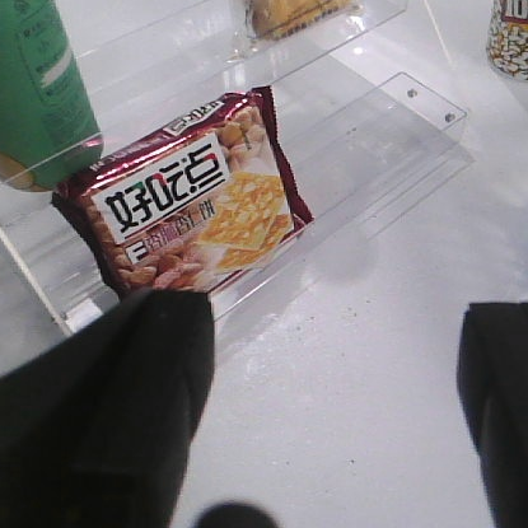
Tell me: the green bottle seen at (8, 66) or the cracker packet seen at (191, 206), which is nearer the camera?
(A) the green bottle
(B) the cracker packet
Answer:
A
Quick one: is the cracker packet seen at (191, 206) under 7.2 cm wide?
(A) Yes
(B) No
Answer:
B
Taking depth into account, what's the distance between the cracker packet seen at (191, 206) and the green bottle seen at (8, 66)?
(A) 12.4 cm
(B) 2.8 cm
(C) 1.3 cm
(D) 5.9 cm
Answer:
A
